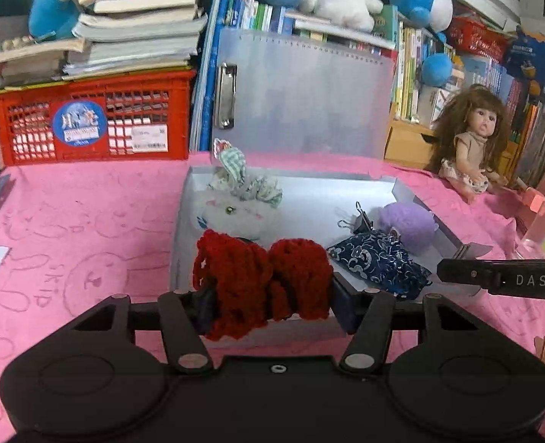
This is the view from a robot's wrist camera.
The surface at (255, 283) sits 13 cm from the camera.
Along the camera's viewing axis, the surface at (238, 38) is 36 cm out.
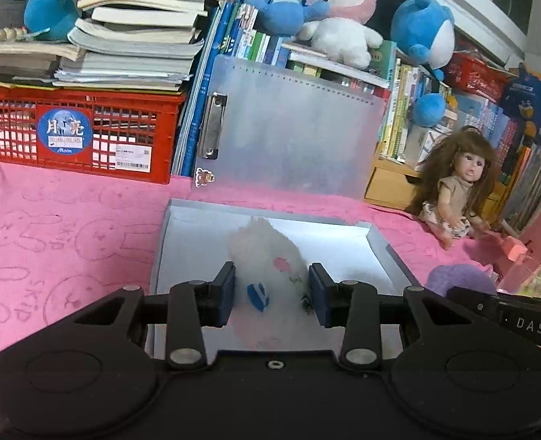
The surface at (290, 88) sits 45 cm from the camera.
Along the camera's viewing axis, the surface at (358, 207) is 56 cm out.
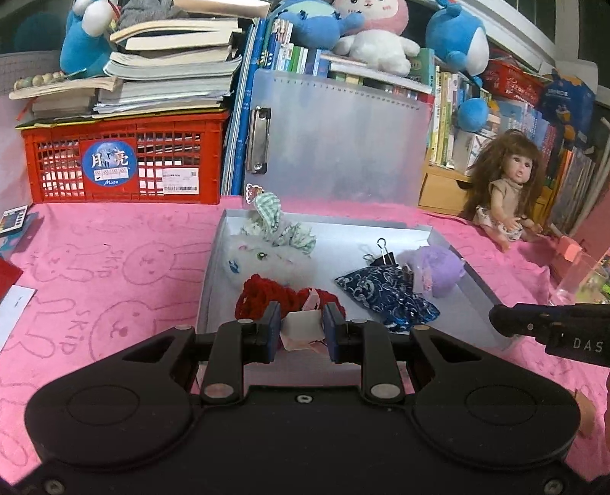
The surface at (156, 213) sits 38 cm from the camera.
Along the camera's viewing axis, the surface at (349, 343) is 10 cm out.
